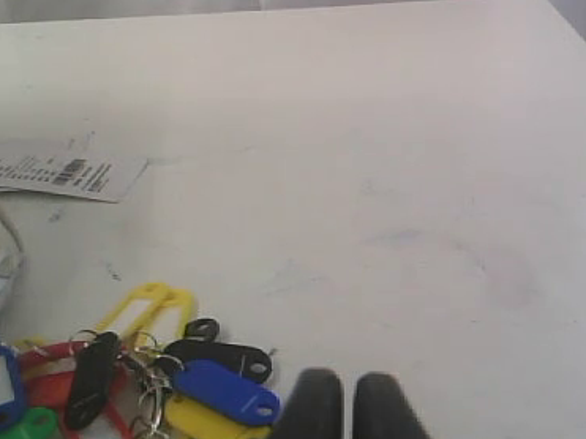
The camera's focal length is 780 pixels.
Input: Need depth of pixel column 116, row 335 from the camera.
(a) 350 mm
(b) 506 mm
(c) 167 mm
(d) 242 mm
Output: (a) 350 mm
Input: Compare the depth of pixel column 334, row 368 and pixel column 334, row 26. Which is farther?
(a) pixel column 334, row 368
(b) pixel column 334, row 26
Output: (b) pixel column 334, row 26
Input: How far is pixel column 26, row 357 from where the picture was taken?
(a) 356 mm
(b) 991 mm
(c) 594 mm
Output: (a) 356 mm
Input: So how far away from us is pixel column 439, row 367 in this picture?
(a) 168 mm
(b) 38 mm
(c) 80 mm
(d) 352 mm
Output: (d) 352 mm
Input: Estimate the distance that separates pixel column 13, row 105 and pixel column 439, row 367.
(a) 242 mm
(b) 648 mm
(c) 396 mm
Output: (c) 396 mm
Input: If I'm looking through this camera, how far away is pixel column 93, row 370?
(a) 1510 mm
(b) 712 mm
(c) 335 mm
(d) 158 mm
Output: (c) 335 mm
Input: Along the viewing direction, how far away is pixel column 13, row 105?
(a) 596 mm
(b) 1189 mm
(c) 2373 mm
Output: (a) 596 mm
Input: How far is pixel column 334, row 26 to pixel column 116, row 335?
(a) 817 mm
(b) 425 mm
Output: (b) 425 mm
